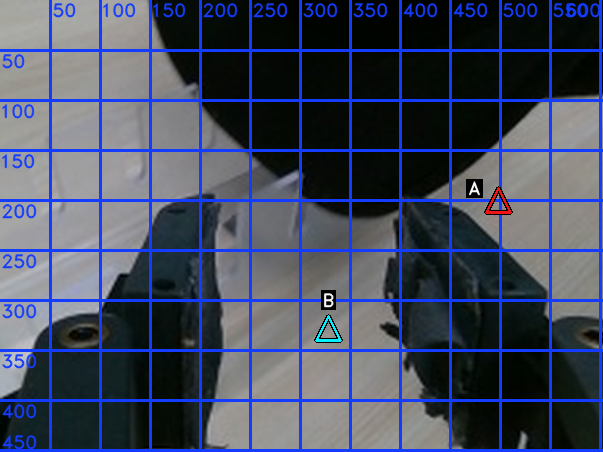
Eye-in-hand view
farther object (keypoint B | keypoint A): keypoint A
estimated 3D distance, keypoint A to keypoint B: 14 cm
